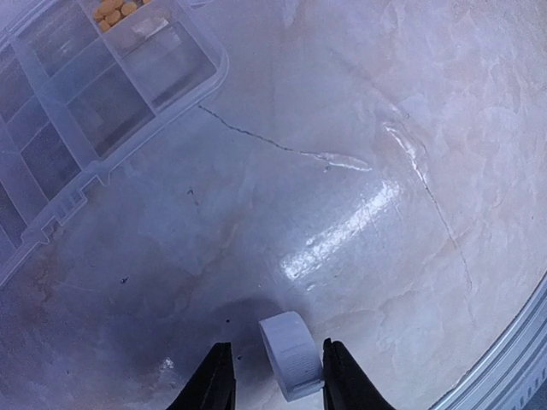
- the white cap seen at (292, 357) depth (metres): 0.086
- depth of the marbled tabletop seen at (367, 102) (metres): 0.105
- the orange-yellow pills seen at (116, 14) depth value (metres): 0.082
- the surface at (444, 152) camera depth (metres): 0.114
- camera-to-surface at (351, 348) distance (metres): 0.114
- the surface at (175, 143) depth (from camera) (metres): 0.093
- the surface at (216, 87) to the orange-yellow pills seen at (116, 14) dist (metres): 0.048
